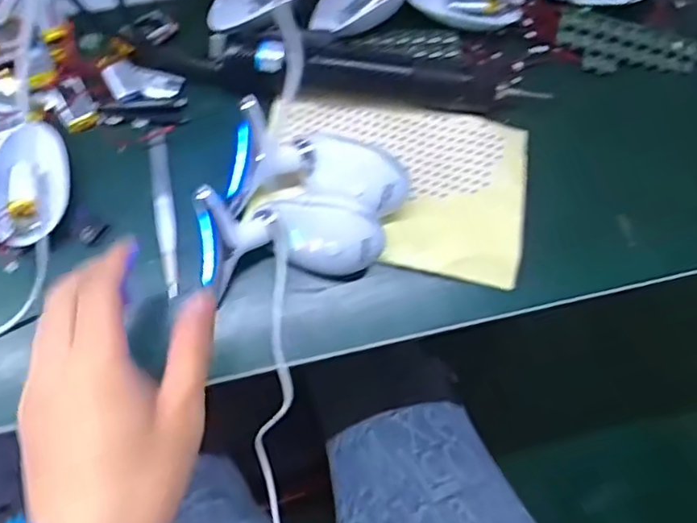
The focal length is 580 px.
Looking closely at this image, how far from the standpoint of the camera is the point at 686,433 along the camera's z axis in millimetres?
1161

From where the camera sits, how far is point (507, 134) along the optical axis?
0.438 metres

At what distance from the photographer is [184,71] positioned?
411mm

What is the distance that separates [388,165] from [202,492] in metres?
0.318

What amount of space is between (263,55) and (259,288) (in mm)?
163

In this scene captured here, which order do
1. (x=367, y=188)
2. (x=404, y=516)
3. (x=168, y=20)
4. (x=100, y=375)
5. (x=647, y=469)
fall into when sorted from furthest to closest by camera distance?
(x=647, y=469) → (x=404, y=516) → (x=168, y=20) → (x=367, y=188) → (x=100, y=375)

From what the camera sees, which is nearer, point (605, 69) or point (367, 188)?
point (367, 188)

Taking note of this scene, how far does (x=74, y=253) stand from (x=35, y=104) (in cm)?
11.7

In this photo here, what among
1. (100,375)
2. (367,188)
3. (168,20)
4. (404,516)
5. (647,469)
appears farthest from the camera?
(647,469)

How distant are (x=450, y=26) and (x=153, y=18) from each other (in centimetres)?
22.7

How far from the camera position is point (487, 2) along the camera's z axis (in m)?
0.450

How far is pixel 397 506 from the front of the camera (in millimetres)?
514

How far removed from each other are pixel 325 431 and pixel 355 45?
40.0 centimetres

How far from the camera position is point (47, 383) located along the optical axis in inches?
9.73

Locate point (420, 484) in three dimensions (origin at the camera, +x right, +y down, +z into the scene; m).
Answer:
(0.056, 0.185, 0.517)

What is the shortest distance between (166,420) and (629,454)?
3.583 ft

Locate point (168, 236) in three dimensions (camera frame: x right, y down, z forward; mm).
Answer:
(-124, -17, 386)

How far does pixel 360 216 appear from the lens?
0.369m

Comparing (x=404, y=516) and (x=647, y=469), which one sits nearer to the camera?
(x=404, y=516)

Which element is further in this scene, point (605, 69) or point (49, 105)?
point (605, 69)

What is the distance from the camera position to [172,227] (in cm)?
38.7

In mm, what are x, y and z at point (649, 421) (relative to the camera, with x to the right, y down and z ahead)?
(534, 284, 1160)

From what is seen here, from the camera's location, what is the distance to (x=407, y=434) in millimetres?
543
